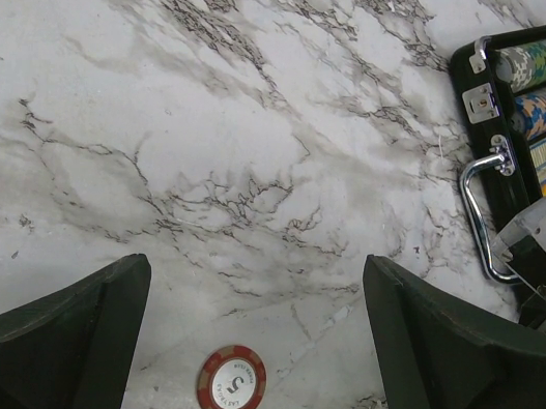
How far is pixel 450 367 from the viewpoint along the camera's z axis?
7.8 cm

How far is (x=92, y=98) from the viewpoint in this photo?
19.8 centimetres

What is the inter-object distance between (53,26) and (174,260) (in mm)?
126

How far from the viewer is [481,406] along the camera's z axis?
2.62 inches

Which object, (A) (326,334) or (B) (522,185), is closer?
(A) (326,334)

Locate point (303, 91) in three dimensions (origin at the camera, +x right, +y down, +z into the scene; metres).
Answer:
(0.020, -0.074, 0.268)

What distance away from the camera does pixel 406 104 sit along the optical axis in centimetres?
32.3

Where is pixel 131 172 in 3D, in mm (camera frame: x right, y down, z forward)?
(-71, -16, 203)

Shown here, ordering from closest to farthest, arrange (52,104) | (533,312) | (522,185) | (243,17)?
(52,104) < (533,312) < (243,17) < (522,185)

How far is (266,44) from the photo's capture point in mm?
258

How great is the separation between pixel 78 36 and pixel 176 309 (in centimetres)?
14.3

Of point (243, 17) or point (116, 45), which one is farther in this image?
point (243, 17)

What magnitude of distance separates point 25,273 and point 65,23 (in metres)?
0.12

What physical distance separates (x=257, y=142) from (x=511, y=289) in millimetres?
286

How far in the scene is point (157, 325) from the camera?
200mm

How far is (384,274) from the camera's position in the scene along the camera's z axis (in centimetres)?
12.2

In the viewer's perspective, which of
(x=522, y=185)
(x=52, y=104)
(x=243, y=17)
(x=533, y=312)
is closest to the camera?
(x=52, y=104)

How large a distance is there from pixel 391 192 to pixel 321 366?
0.13 m

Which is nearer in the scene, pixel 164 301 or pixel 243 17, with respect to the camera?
pixel 164 301

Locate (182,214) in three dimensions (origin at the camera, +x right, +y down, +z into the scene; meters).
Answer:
(-0.047, 0.005, 0.214)

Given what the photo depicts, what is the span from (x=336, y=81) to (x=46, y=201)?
0.650 ft

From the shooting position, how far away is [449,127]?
349 mm

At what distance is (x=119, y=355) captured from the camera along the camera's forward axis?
0.12 m
